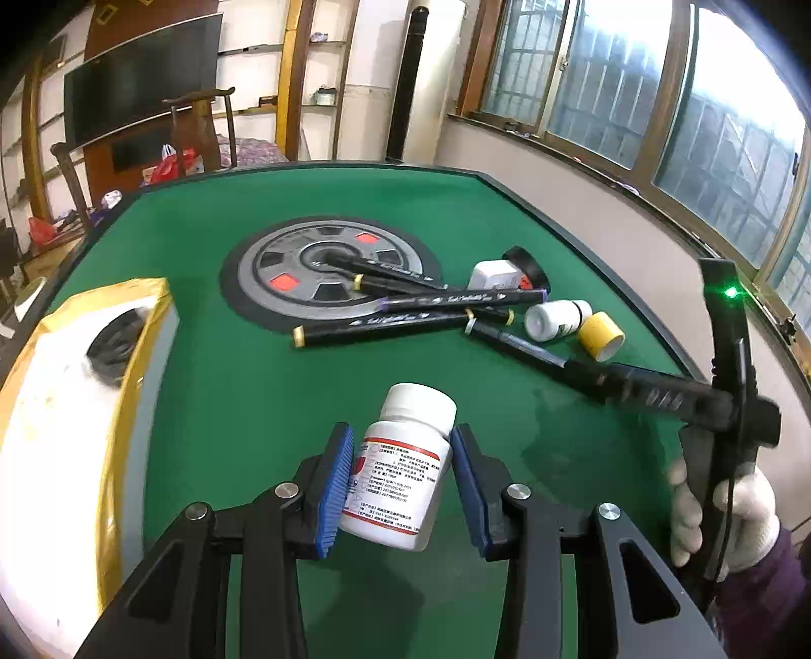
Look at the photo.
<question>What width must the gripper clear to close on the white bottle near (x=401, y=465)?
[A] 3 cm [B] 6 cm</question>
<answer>A</answer>
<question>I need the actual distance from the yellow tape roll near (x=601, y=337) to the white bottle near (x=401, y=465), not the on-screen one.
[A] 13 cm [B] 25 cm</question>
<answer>B</answer>
